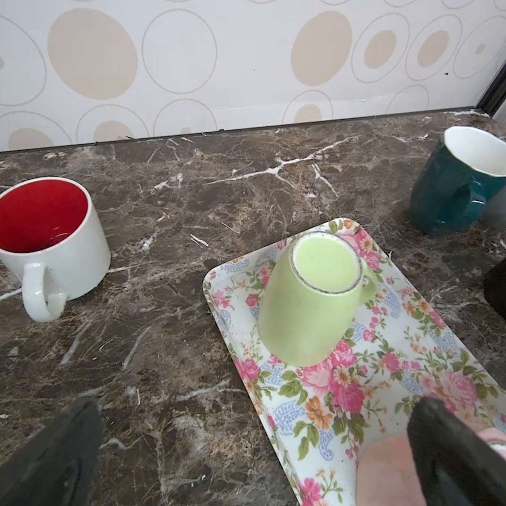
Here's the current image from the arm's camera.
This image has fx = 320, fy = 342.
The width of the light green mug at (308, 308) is 73 millimetres.
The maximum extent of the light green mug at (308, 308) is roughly 119 millimetres.
